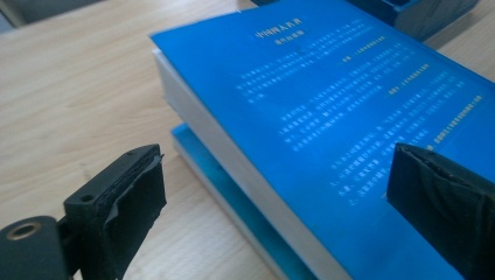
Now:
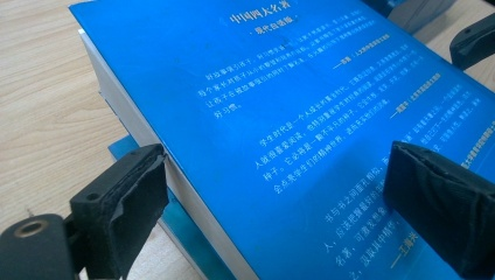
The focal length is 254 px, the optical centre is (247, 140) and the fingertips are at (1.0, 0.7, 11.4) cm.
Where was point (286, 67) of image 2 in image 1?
[299, 67]
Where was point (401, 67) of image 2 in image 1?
[393, 61]
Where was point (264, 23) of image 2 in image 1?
[282, 37]
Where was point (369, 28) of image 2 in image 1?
[367, 33]
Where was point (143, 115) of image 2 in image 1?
[203, 104]
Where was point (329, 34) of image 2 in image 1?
[333, 40]
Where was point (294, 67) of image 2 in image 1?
[306, 66]
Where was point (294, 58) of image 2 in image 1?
[306, 60]
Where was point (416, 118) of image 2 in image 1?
[405, 98]
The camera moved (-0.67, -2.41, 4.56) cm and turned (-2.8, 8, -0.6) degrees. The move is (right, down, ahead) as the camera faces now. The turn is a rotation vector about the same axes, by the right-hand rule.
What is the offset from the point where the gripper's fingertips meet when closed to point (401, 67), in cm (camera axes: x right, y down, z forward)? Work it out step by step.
In image 1: (393, 61)
Lens distortion: small
Corrected for the turn = (393, 61) rotated by (2.8, -8, 0.6) degrees = (352, 54)
Parallax in x = 352 - 401 = -49 px
Pixels from centre = 352 - 247 = 105 px
Depth = (focal length * move right - pixels from centre * move ahead) / parallax = (254 * (-0.67) - 105 * 4.56) / (-49) = (-170.18 - 478.8) / (-49) = -648.98 / (-49) = 13.2 cm
Right of the camera = (x - centre x) * depth / focal length = (401 - 247) * 13.2 / 254 = 8.0 cm
Down from the camera = (y - centre y) * depth / focal length = (67 - 140) * 13.2 / 254 = -3.8 cm
Offset = (right, down, depth) - fingertips = (8.0, -3.8, 13.2) - (1.0, 0.7, 11.4) = (7.0, -4.5, 1.8) cm
Between the fingers? no
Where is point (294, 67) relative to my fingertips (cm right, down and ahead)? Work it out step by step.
In image 1: (306, 66)
Lens distortion: small
Corrected for the turn = (306, 66) rotated by (2.8, -8, 0.6) degrees = (271, 55)
Parallax in x = 271 - 294 = -23 px
Pixels from centre = 271 - 247 = 24 px
Depth = (focal length * move right - pixels from centre * move ahead) / parallax = (254 * (-0.67) - 24 * 4.56) / (-23) = (-170.18 - 109.44) / (-23) = -279.62 / (-23) = 12.2 cm
Right of the camera = (x - centre x) * depth / focal length = (294 - 247) * 12.2 / 254 = 2.3 cm
Down from the camera = (y - centre y) * depth / focal length = (67 - 140) * 12.2 / 254 = -3.5 cm
Offset = (right, down, depth) - fingertips = (2.3, -3.5, 12.2) - (1.0, 0.7, 11.4) = (1.3, -4.2, 0.8) cm
Between the fingers? no
